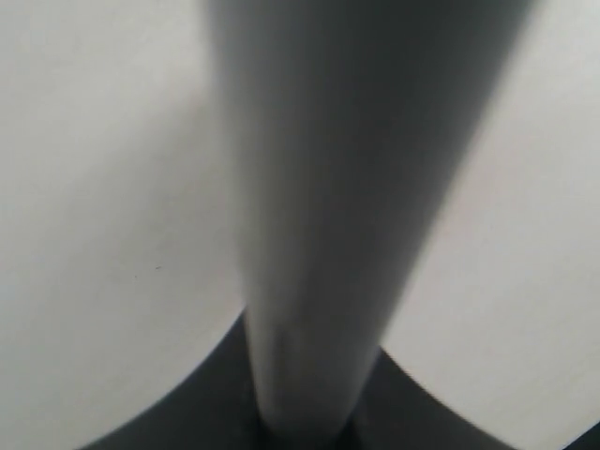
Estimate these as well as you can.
What's the depth of point x=507, y=177 in this frame?
(A) 0.150 m (B) 0.316 m
Answer: B
what depth is point x=467, y=333 at
(A) 0.660 m (B) 0.307 m
Answer: B
How far from the camera would you say point x=212, y=377 is?
(A) 0.728 m (B) 0.344 m (C) 0.077 m (D) 0.163 m
Answer: C
How far do you reckon point x=26, y=17 is from point x=507, y=177?
(A) 0.380 m (B) 0.534 m (C) 0.752 m
Answer: A
distance from camera to point x=122, y=324?
(A) 0.331 m (B) 3.374 m (C) 0.717 m (D) 1.556 m
Answer: A
Point x=549, y=97 is how far from the camera?
(A) 0.322 m (B) 0.779 m (C) 0.501 m
Answer: A
Would point x=26, y=17 be farther from the viewpoint than point x=457, y=328?
(A) No (B) Yes
Answer: B
Give the 3D distance separating point x=122, y=324 and point x=212, y=377.
(A) 0.283 m (B) 0.167 m (C) 0.099 m
Answer: A
